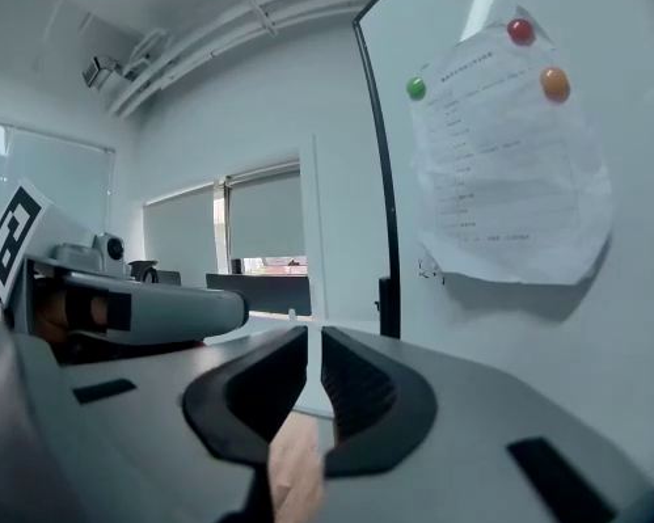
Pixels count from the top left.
Pick the farther one: the spot at column 193, row 292 or the spot at column 363, row 60.
A) the spot at column 363, row 60
B) the spot at column 193, row 292
=> A
How far does the spot at column 303, row 58 lie from the point of view of this shot?
A) 99.5 centimetres
B) 201.6 centimetres
=> A
How far back from the spot at column 412, row 307 is the spot at column 194, row 228 along the optical axis?
A) 124.3 centimetres
B) 75.1 centimetres
=> A
